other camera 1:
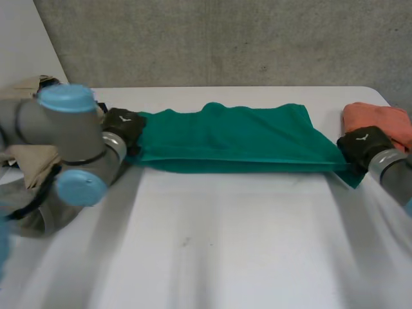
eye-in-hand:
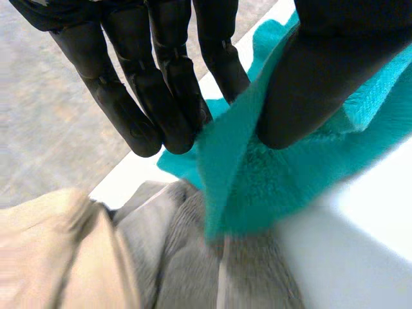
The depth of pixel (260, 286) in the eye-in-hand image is 14.8 centimeters.
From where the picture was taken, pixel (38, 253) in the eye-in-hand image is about 18.3 centimeters away.
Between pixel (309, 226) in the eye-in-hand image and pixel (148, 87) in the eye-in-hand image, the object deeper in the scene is pixel (309, 226) in the eye-in-hand image.
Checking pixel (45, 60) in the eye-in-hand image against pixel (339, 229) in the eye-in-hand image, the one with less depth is pixel (339, 229) in the eye-in-hand image.
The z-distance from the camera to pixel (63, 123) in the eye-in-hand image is 49.2 centimeters.
